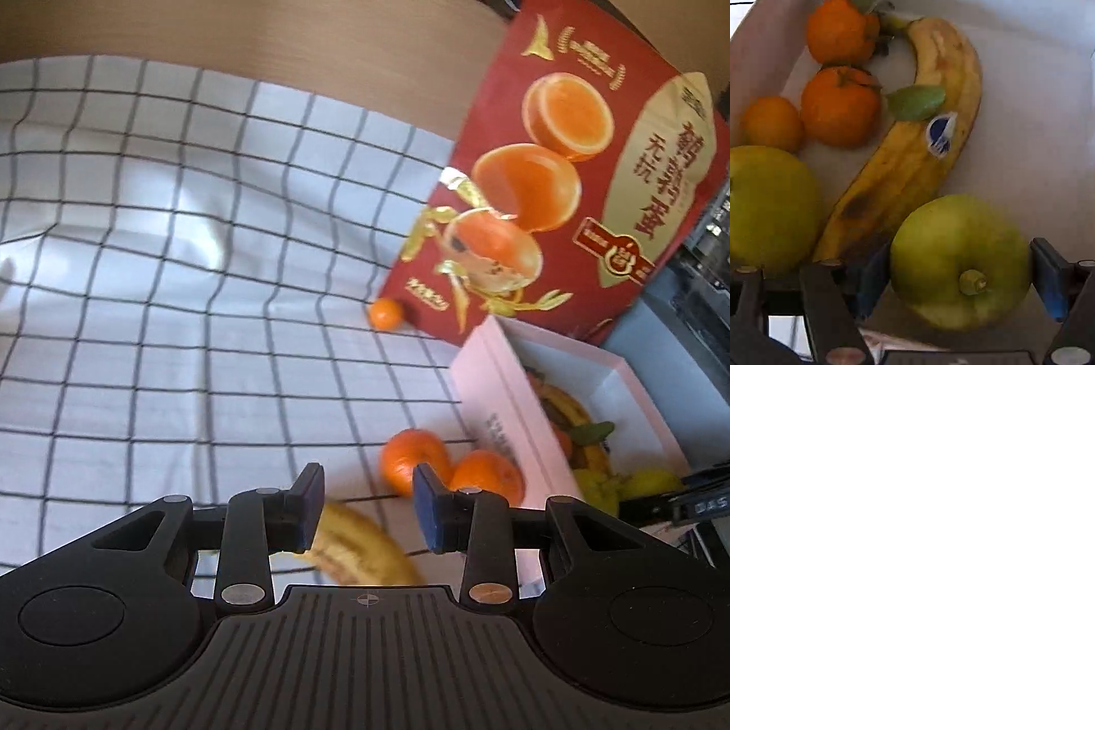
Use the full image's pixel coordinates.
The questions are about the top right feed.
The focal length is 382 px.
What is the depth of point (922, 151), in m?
0.175
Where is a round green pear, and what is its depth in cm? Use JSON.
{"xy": [960, 260], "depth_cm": 11.3}
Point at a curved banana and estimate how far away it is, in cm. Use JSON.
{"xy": [920, 139], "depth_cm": 17.6}
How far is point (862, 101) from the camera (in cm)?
18.8
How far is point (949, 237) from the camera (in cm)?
11.5
